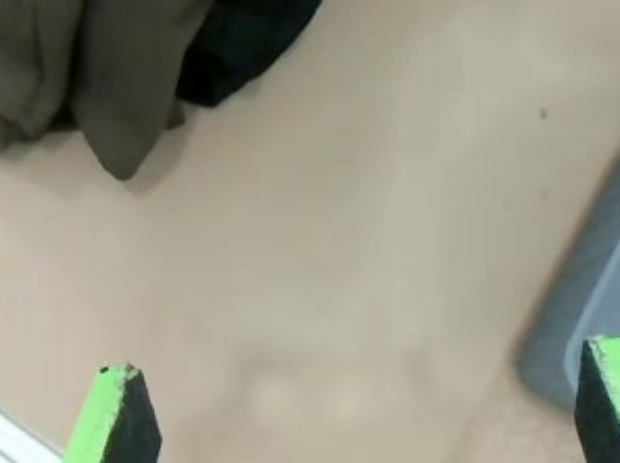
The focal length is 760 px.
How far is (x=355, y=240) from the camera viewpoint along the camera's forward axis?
0.467 meters

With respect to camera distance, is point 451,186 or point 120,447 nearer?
point 120,447

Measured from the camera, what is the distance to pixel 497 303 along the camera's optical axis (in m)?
0.461

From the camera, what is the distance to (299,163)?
47.6 centimetres

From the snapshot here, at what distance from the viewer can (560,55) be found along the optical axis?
49.1 cm

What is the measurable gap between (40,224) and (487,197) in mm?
286

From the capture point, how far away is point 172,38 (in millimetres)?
385

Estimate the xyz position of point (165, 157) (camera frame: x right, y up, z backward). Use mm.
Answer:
(-92, 46, -476)

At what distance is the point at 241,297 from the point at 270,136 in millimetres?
103

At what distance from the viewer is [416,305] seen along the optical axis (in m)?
0.461

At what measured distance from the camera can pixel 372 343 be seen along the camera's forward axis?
1.498 feet

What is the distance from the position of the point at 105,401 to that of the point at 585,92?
17.42 inches

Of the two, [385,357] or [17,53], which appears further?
[385,357]

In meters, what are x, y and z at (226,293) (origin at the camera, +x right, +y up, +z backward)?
(-0.051, -0.038, -0.461)

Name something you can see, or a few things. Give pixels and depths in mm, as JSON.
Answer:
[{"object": "black garment", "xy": [264, 13], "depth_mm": 420}]

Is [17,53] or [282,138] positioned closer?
[17,53]

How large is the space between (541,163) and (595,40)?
4.07 inches

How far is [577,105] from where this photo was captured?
48.4cm
